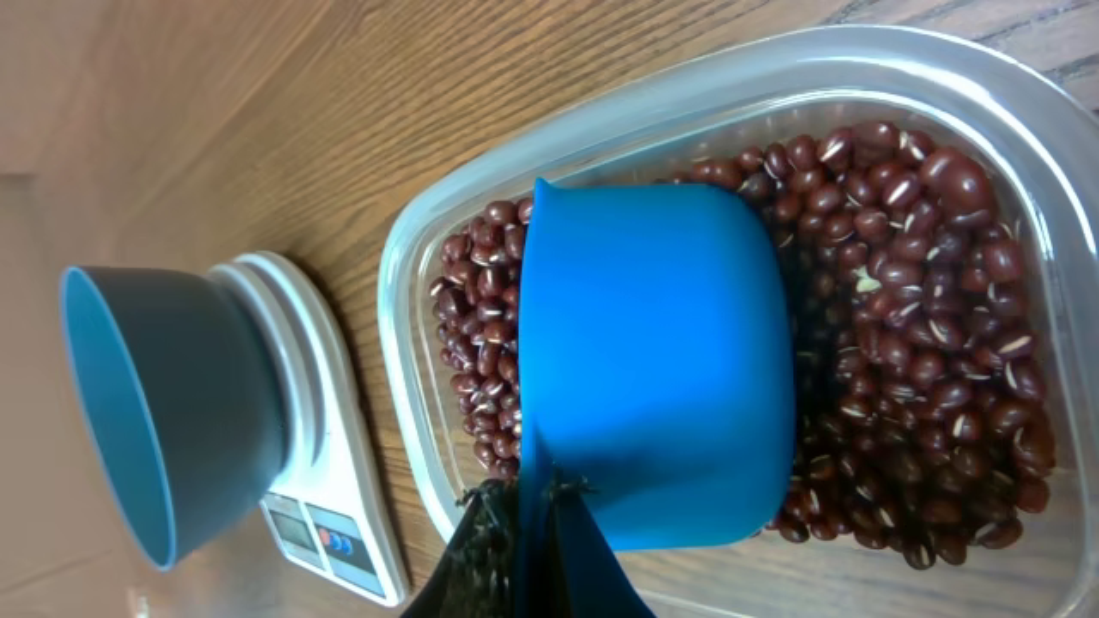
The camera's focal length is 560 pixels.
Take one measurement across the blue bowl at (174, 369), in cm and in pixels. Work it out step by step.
True span ≈ 13.8 cm
Edge pixels: (131, 270), (230, 524)
Apparent span = √((230 − 131)² + (524 − 270)²) = 273 px
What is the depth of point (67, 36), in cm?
51.8
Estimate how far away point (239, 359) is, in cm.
28.0
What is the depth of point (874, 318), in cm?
10.8
